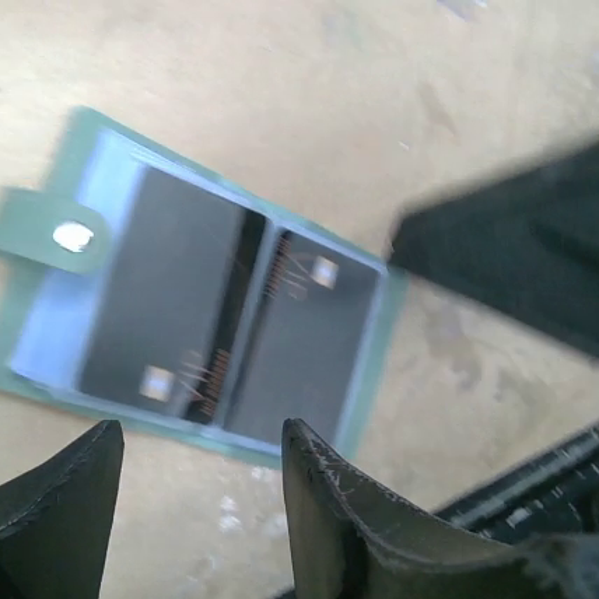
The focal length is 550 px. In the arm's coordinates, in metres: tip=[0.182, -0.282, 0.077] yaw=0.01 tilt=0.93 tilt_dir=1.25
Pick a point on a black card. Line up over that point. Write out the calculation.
Black card: at (188, 255)
Where the gripper would land: (147, 413)
Error right in the picture ≈ 0.016 m
Error up in the picture ≈ 0.059 m
Picture right, in the arm's axes = (cos(yaw), sin(yaw)) = (cos(0.01), sin(0.01)) = (1.000, 0.010)
Picture up, in the arm's axes = (-sin(yaw), cos(yaw)) = (-0.010, 1.000)
Move = error right × picture right + error up × picture up = 0.016 × (1.000, 0.010) + 0.059 × (-0.010, 1.000) = (0.015, 0.059) m
Target = tip + move = (0.182, -0.282) + (0.015, 0.059) = (0.197, -0.223) m
Length of the move = √(0.015² + 0.059²) = 0.061 m
Already lined up (within 0.02 m)? 0.061 ≥ 0.02, so no
